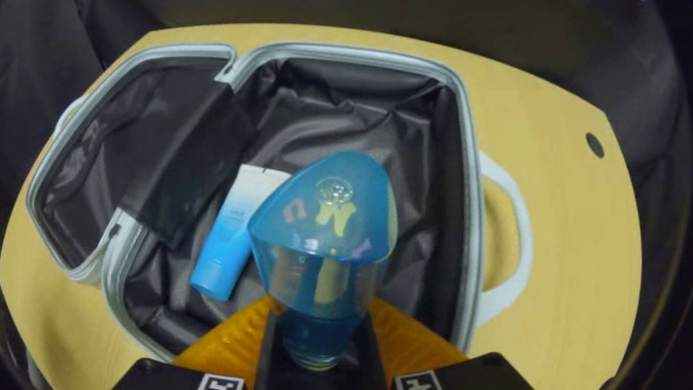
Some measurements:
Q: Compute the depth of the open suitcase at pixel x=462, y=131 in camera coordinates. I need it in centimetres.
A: Approximately 24.9 cm.
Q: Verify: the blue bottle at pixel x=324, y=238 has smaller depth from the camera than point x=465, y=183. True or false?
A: True.
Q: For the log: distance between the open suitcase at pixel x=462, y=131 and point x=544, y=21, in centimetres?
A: Approximately 44.7 cm.
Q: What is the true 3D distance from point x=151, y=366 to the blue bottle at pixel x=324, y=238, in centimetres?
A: Approximately 6.7 cm.
